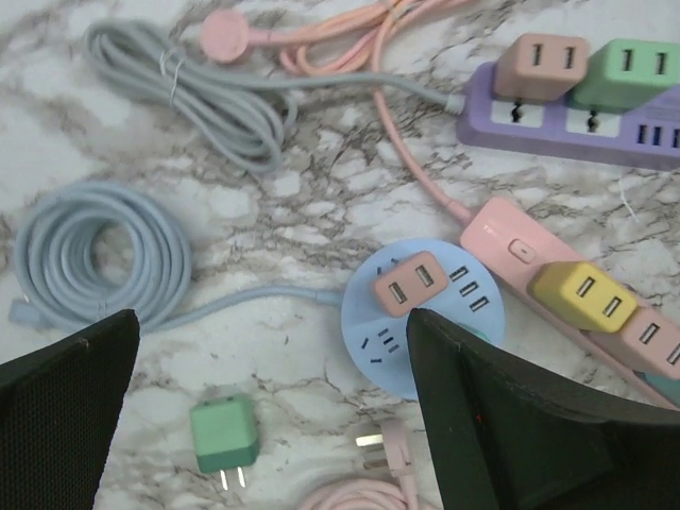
If the gripper's shell got scuffed by the teal cube plug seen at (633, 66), which side, right or left in the camera's view, would the scuff most likely be on?
=> right
Counting pixel columns from the left edge, does the teal cube plug come after the middle column?
=> yes
To remove the purple power strip from the shot by discarding one half, right or left, which half goes?
=> right
